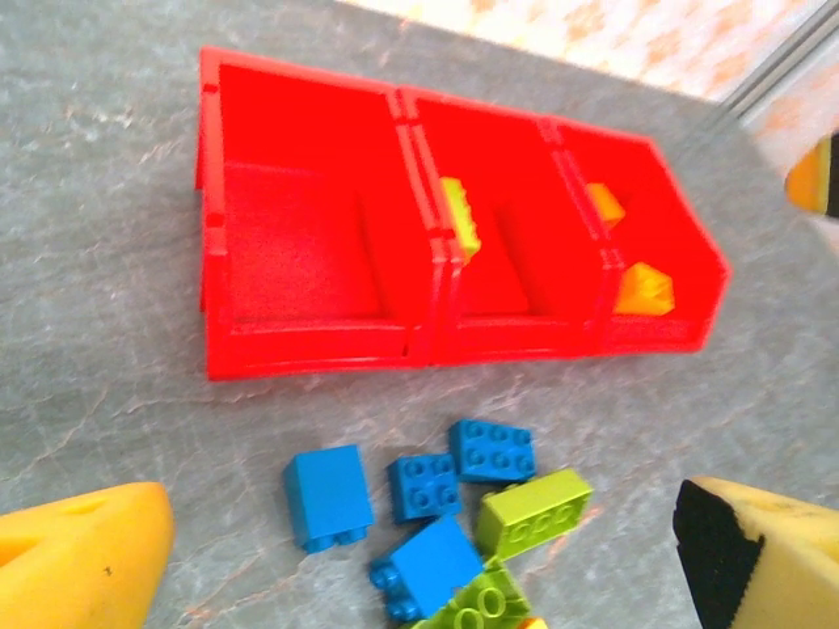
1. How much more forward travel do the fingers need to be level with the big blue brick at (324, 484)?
Approximately 0.113 m
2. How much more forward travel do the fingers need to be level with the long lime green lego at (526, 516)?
Approximately 0.126 m
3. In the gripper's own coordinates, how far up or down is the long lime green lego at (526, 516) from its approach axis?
0.138 m down
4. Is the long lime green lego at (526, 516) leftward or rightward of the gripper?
Right
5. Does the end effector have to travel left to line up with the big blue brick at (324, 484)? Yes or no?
Yes
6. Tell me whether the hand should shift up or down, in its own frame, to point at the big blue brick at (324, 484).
Down
